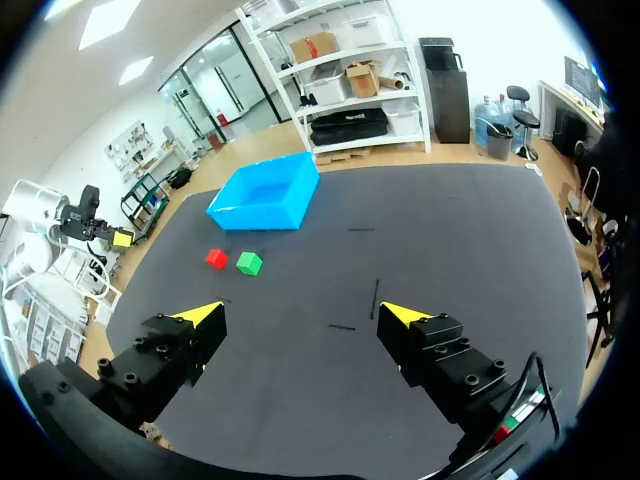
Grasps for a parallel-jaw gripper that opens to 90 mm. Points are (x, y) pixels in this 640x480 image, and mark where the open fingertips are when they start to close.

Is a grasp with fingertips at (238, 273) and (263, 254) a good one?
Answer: Yes

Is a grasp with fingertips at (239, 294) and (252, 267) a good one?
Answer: No

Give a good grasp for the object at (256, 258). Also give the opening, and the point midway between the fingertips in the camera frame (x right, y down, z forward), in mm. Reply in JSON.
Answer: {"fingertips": [[245, 283], [261, 251]], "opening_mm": 70, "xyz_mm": [-100, 61, 372]}

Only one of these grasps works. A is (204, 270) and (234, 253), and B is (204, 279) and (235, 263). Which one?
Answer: A

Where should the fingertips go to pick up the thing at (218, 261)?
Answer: [[209, 276], [229, 246]]

